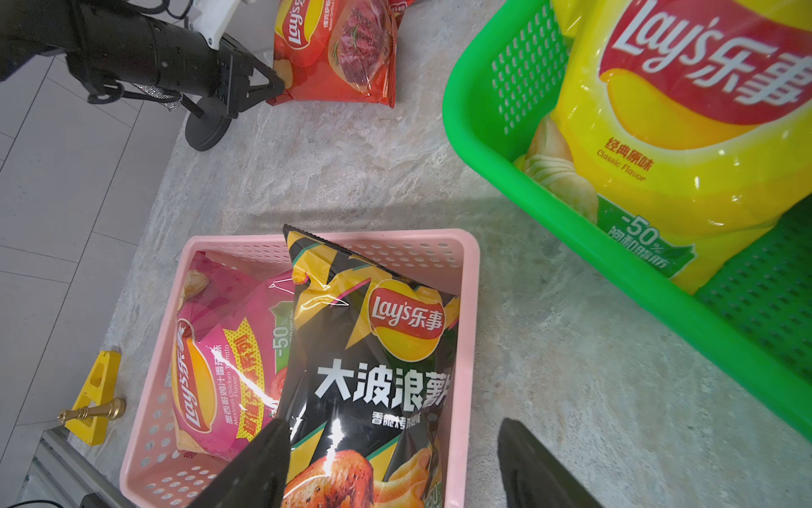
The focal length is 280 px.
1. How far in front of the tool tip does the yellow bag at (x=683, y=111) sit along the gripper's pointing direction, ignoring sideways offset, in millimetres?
92 millimetres more.
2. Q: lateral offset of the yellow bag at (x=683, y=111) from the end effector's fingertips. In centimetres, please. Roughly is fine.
For the yellow bag at (x=683, y=111): 14 centimetres right.
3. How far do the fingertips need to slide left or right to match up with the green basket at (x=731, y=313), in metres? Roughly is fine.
About 0.23 metres right.
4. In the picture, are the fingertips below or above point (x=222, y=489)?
The fingertips appear above point (x=222, y=489) in the picture.
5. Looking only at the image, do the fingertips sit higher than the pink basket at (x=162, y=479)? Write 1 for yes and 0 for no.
1.
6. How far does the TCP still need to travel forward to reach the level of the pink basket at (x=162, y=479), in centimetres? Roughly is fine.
Estimated 12 centimetres.
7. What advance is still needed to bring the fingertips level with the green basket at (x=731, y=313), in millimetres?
Around 102 millimetres forward.
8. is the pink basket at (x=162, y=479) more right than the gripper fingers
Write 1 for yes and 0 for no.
0
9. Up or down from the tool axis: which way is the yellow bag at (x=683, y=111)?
You'd move up.
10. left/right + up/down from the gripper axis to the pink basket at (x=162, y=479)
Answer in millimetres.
You'd move 254 millimetres left and 241 millimetres down.
